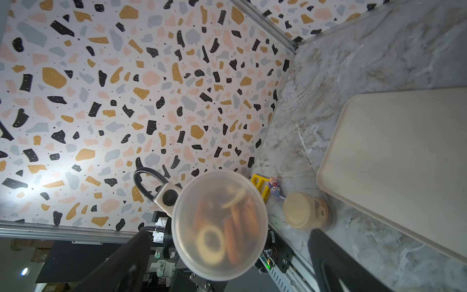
1. does the gripper's pointing line pass within 18 mm of the cloudy lid at (219, 224)
Options: No | Yes
No
2. Is the cloudy lid at (219, 224) beyond where the jaws end up after a 21 mm advance along their pointing direction?
Options: Yes | No
Yes
